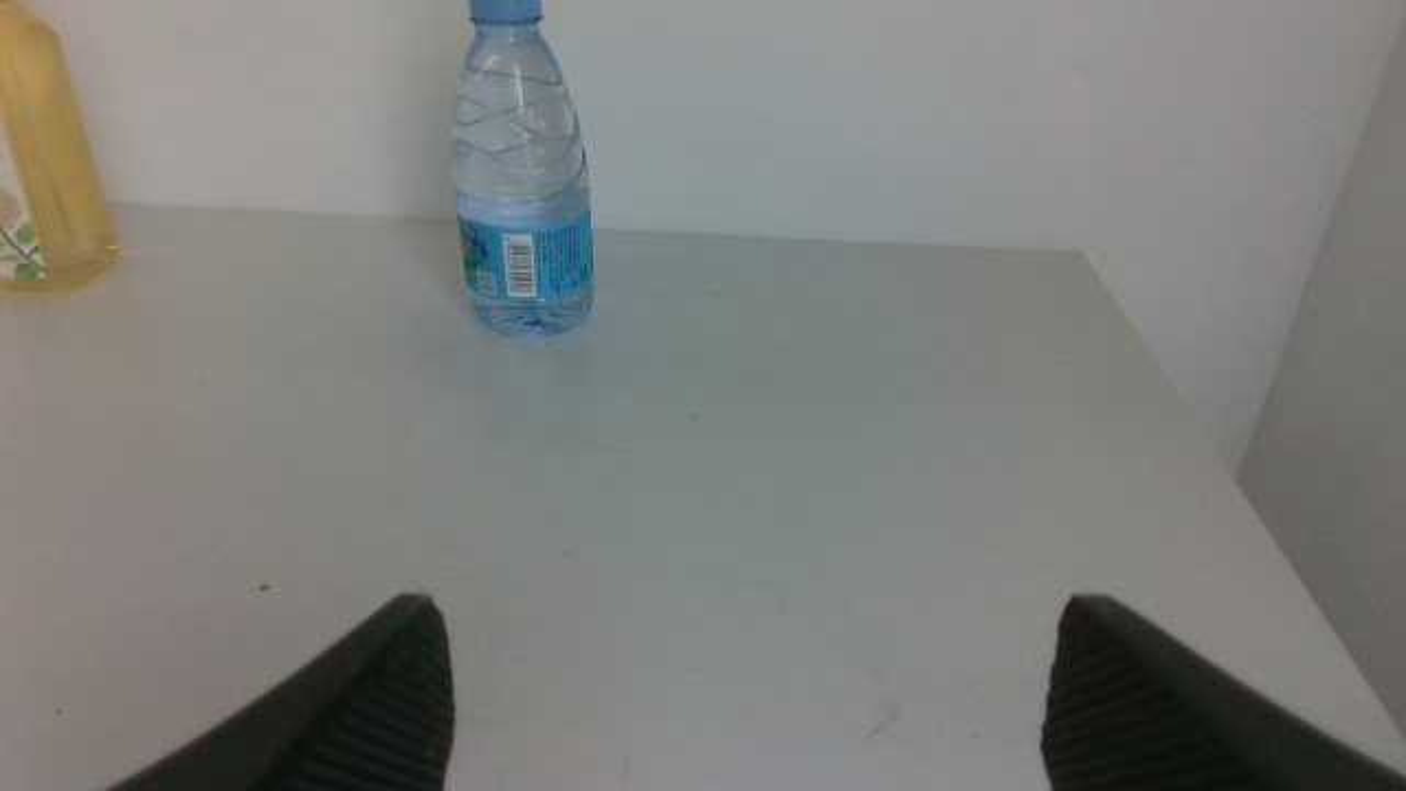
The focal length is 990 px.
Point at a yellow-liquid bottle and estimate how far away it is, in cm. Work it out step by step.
Position in the image: (56, 218)
Edges: (59, 49), (59, 288)
Size in pixels = 288 - 49 = 239 px
Real size: about 13.0 cm
Distance from the camera = focal length * real size / size in pixels = 990 * 13.0 / 239 = 53.8 cm
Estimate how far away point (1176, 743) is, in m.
0.091
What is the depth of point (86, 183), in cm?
56.4
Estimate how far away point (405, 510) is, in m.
0.391
